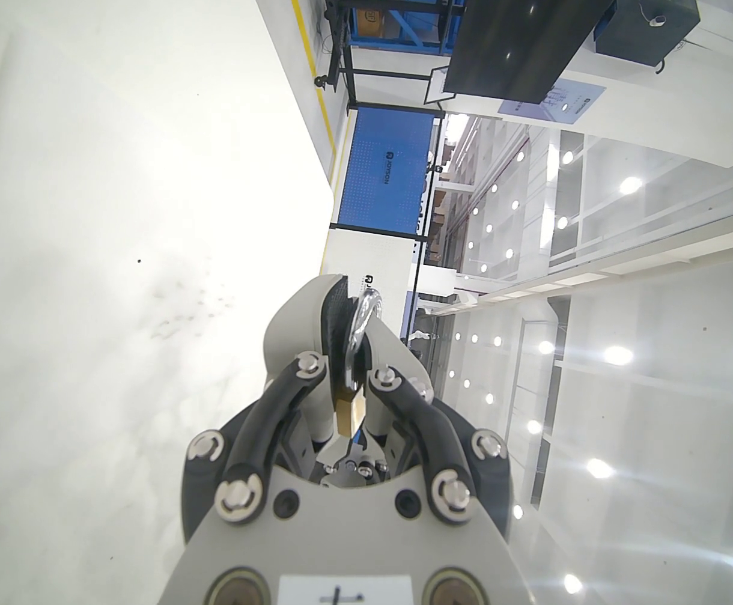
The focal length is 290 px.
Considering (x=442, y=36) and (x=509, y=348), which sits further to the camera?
(x=509, y=348)

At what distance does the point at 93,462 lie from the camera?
163 millimetres

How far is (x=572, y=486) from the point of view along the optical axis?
490.0 centimetres

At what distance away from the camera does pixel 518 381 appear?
19.445ft

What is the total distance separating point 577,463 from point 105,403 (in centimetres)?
669.6

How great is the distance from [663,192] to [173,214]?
6032 millimetres

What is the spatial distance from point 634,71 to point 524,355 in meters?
4.702

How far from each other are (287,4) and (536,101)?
6.628 ft

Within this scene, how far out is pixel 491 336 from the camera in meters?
6.608

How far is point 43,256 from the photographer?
116 millimetres

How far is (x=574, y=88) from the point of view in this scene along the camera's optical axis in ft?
9.120

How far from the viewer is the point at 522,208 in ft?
19.534

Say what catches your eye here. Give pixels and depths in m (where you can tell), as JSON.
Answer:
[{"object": "tabletop", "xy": [101, 228], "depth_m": 0.142}, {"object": "silver shackle", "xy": [367, 309]}]

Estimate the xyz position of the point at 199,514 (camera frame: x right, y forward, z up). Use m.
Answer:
(-0.038, 0.061, -0.049)

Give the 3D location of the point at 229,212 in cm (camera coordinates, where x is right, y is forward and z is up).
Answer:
(-12.6, 25.8, 8.3)

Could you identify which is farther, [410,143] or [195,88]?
[410,143]

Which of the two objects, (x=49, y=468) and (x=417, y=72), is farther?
(x=417, y=72)

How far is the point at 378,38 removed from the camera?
8.390ft
